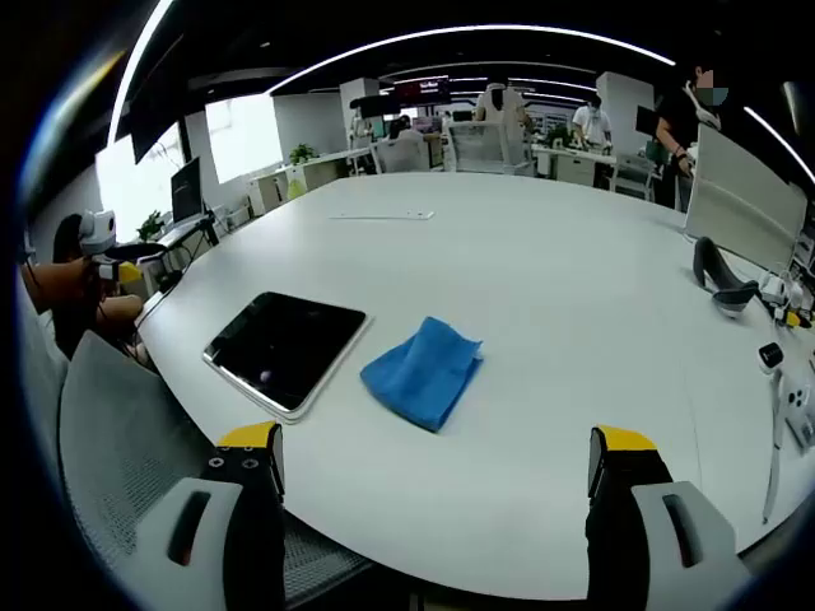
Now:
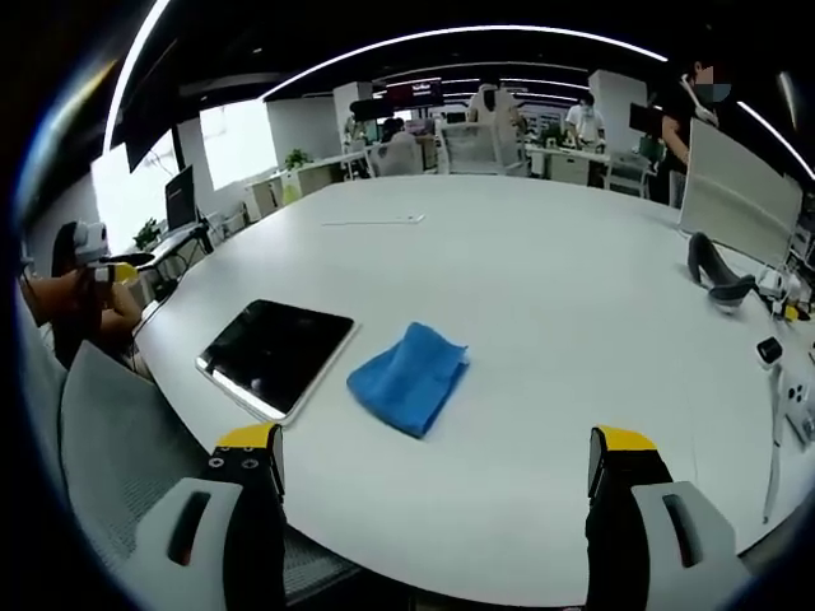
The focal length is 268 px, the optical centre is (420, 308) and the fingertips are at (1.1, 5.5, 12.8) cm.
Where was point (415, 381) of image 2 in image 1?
[431, 374]
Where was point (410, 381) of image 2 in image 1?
[426, 374]
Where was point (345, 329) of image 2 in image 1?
[358, 322]
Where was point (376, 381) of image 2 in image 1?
[392, 373]
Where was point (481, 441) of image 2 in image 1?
[495, 435]
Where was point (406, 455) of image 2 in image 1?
[418, 449]
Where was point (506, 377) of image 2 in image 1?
[518, 373]
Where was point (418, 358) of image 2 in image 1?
[433, 352]
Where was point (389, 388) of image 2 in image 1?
[406, 381]
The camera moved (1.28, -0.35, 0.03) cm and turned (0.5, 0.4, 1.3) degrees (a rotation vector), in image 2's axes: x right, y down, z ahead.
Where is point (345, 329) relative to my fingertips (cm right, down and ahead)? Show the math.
In image 1: (358, 322)
Lens distortion: too large to triangulate
Depth ≈ 31.3 cm
Right of the camera ≈ -9.0 cm
Down from the camera ≈ 2.4 cm
Offset = (right, down, depth) - fingertips = (-9.0, 2.4, 31.3) - (1.1, 5.5, 12.8) = (-10.1, -3.1, 18.5) cm
Between the fingers? no
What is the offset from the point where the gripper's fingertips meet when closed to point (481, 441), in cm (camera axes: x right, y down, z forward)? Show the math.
In image 1: (495, 435)
Lens distortion: too large to triangulate
Depth ≈ 19.3 cm
Right of the camera ≈ 4.9 cm
Down from the camera ≈ 10.7 cm
Offset = (right, down, depth) - fingertips = (4.9, 10.7, 19.3) - (1.1, 5.5, 12.8) = (3.8, 5.2, 6.5) cm
Between the fingers? no
